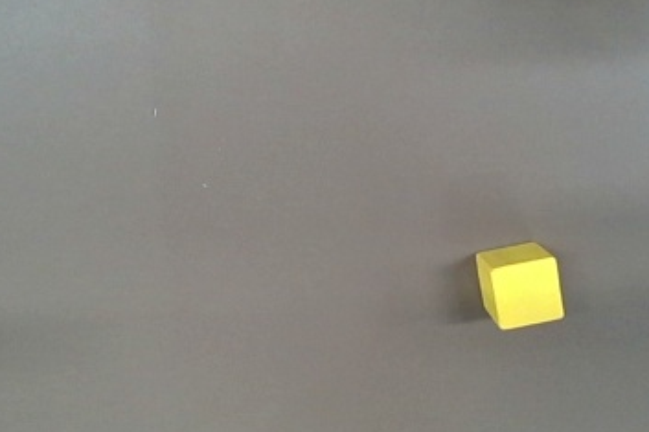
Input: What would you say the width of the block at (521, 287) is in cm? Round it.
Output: Roughly 6 cm.
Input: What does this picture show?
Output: A single yellow block sits on a plain grey surface.
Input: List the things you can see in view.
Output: A yellow block, a grey surface
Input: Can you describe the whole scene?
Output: A plain grey surface fills the view and is mostly empty, with a couple of tiny pale specks on the left side. A yellow cube-shaped block rests toward the lower right, with a soft dark shadow to its left.
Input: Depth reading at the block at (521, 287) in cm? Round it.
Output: Roughly 53 cm.
